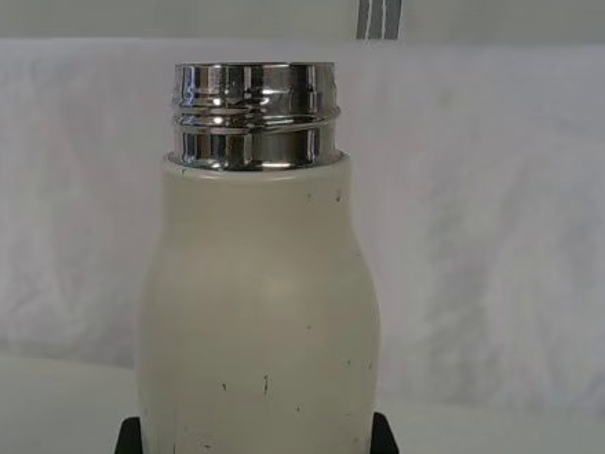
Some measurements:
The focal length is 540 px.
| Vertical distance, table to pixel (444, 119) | 242 mm. |
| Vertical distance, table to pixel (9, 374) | 0 mm. |
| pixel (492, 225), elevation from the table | 149 mm. |
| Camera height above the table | 254 mm. |
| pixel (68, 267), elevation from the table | 76 mm. |
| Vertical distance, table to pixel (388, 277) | 92 mm. |
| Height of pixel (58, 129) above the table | 221 mm. |
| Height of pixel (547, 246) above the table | 133 mm. |
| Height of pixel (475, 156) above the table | 210 mm. |
